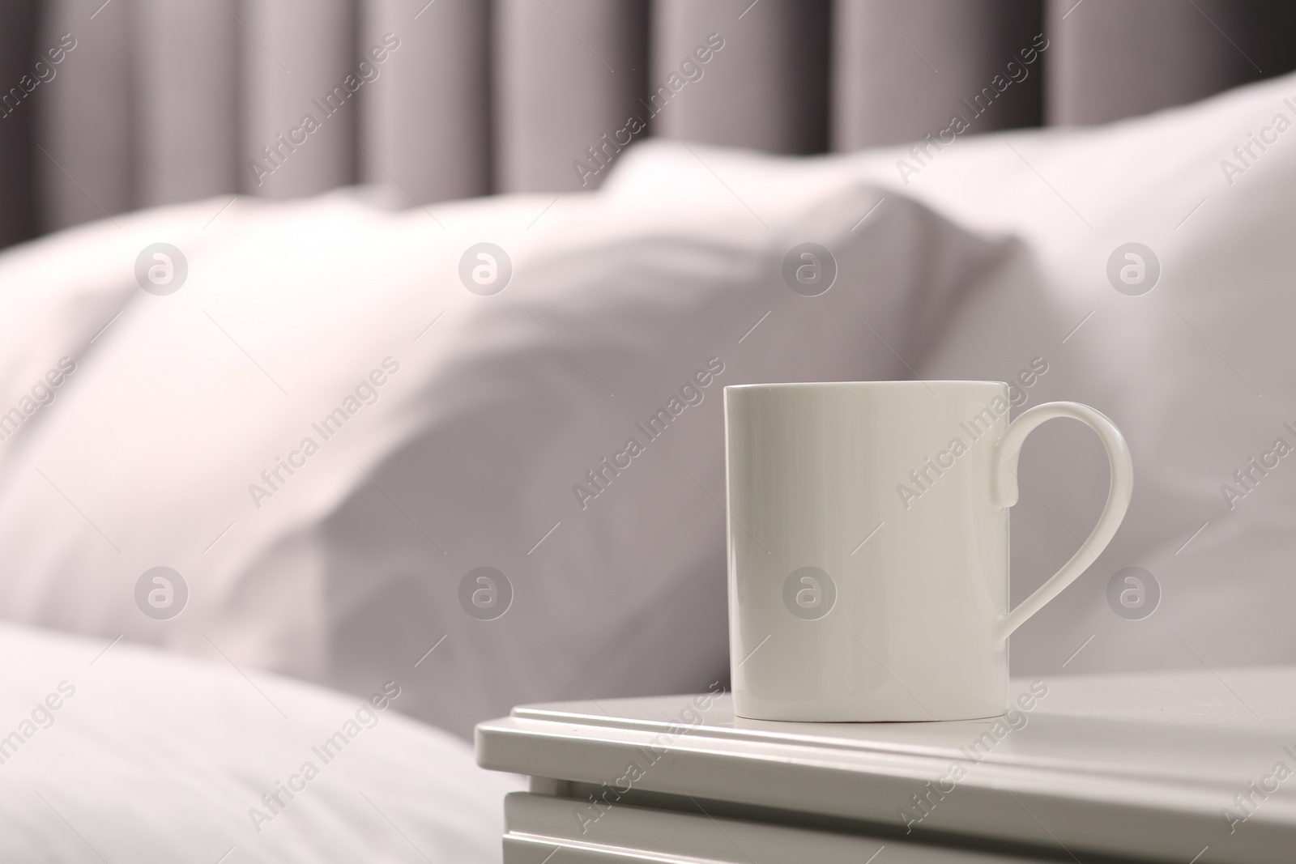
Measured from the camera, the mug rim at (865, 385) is 20.8 inches away.
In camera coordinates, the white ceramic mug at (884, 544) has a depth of 20.8 inches.
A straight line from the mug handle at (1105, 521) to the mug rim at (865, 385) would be 3.0 inches long.
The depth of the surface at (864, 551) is 20.8 inches.
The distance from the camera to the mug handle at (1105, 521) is 21.0 inches.
